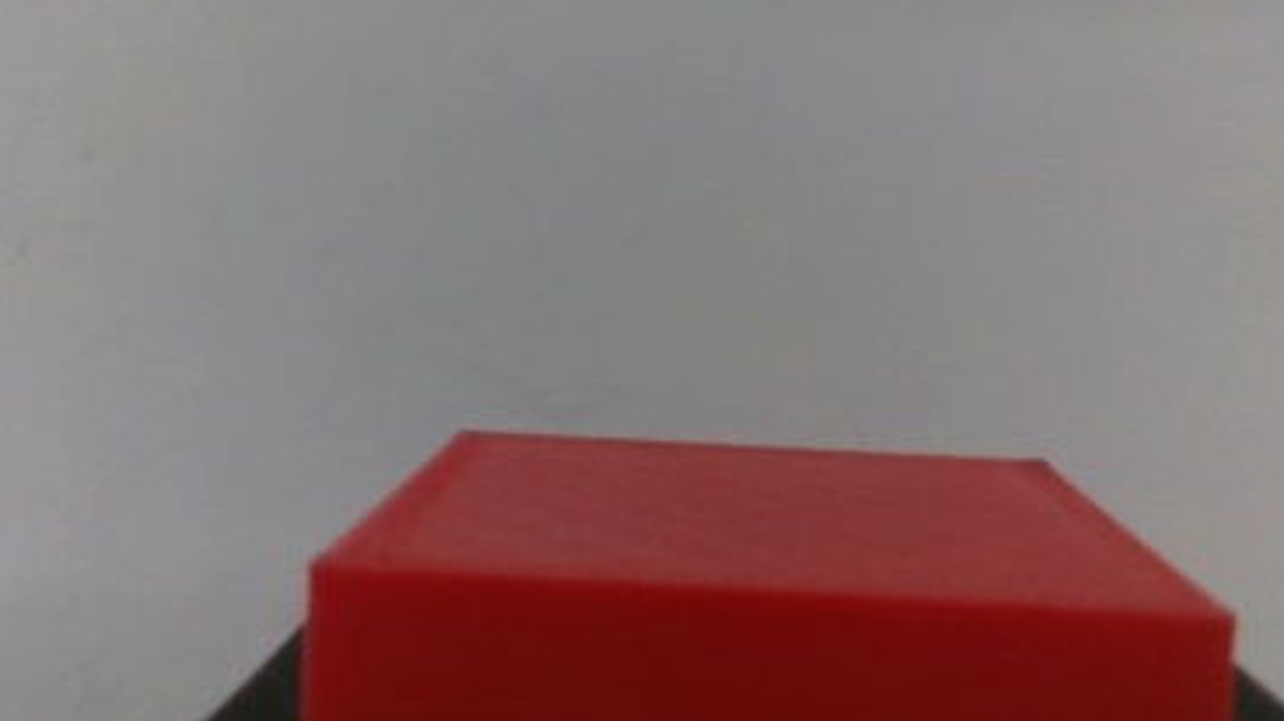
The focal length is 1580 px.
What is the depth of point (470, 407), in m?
0.26
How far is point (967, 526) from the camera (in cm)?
15.5
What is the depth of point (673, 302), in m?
0.26
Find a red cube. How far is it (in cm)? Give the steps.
Position in the image: (743, 691)
Edge pixels: (306, 686), (1233, 686)
Size in pixels = 1233 - 306 = 927 px
Physical size ≈ 5.9 cm
Distance = focal length × physical size / size in pixels = 1580 × 5.9 / 927 = 10.1 cm
